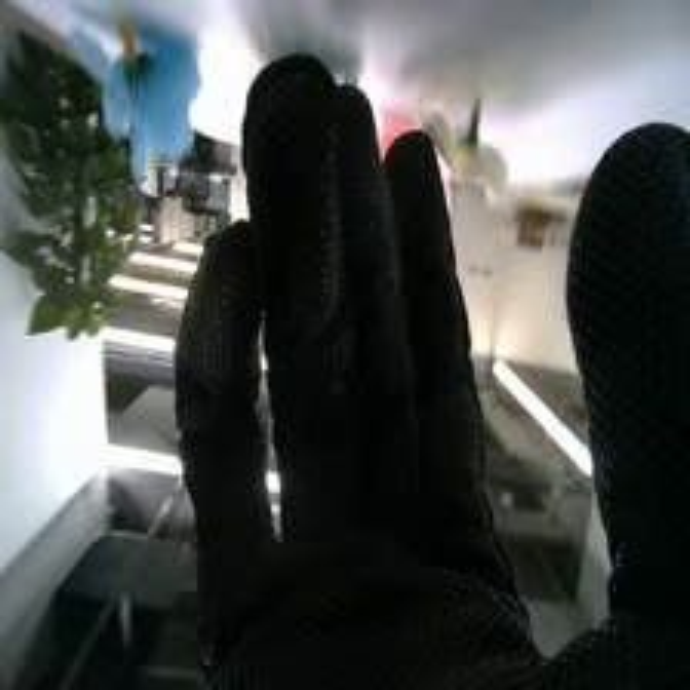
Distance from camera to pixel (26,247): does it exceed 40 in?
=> yes
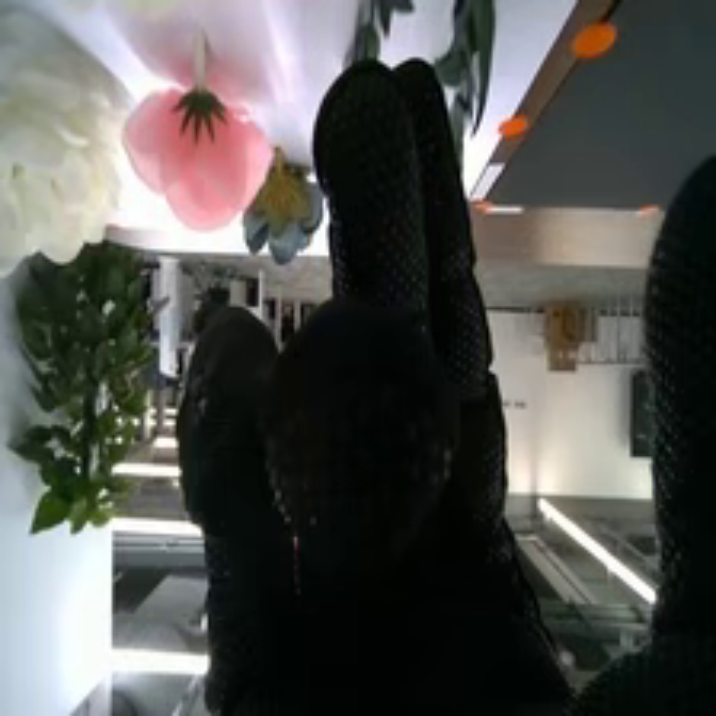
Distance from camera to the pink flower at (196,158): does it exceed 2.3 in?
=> yes
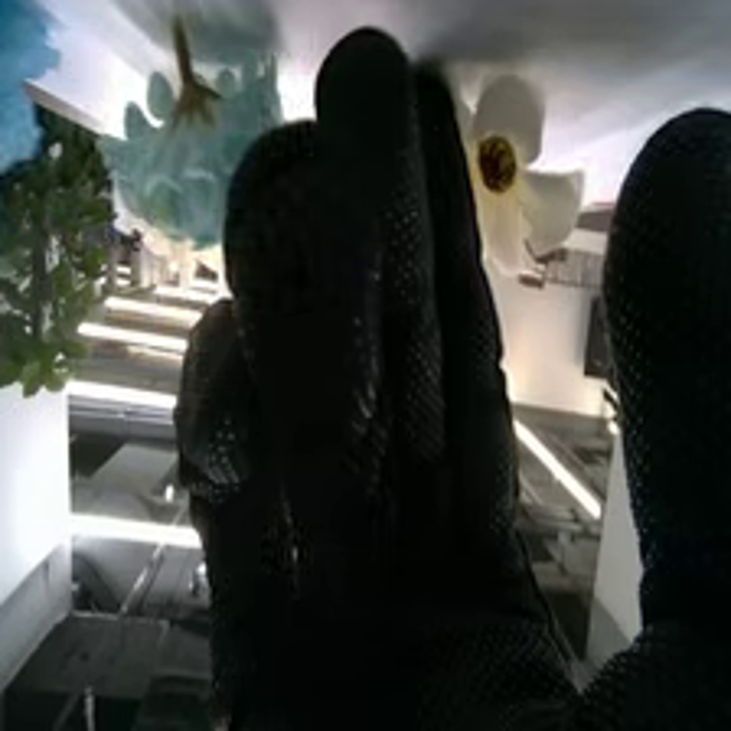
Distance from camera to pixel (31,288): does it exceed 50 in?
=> yes
